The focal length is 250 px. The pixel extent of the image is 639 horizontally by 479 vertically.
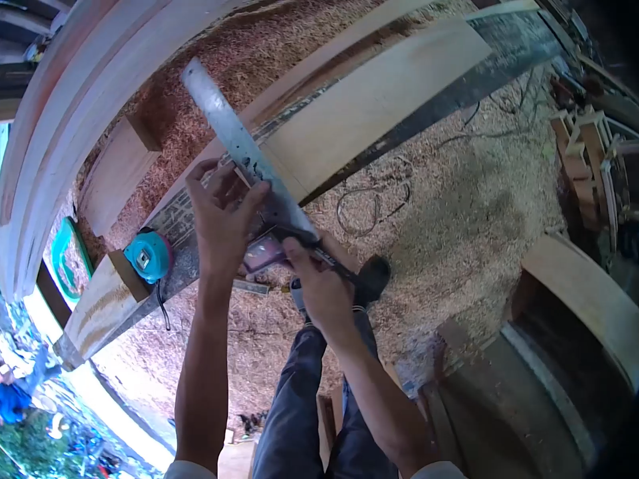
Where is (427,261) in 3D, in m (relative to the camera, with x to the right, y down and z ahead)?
(0.428, 0.084, 0.908)

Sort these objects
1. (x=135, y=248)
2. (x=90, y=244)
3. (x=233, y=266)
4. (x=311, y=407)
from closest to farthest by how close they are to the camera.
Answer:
(x=233, y=266) < (x=135, y=248) < (x=311, y=407) < (x=90, y=244)

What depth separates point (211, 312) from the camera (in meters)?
0.234

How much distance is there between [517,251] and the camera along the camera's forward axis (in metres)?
0.834

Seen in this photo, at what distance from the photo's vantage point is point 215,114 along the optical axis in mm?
260

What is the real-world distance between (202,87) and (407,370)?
4.029 feet

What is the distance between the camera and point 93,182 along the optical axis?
612mm

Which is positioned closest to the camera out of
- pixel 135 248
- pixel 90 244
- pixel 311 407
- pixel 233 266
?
pixel 233 266

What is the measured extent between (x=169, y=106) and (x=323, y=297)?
30.47 inches

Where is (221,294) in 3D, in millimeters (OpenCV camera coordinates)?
(-104, 60, 246)

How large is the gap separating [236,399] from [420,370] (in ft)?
3.275

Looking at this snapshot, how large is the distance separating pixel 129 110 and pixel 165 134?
1.220ft

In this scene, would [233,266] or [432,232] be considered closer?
[233,266]

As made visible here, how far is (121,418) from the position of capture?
1.220m

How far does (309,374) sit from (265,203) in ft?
1.775

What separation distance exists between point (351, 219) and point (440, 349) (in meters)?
0.723

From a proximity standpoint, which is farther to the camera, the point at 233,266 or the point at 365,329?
the point at 365,329

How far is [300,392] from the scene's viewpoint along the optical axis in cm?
53.6

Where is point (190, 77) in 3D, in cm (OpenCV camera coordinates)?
(-16.9, -22.4, 24.9)

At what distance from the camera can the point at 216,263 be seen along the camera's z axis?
23.4 cm

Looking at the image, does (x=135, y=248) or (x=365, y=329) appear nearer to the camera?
(x=135, y=248)

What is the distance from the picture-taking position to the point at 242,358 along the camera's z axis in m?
1.076

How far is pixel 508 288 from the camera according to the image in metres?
0.885
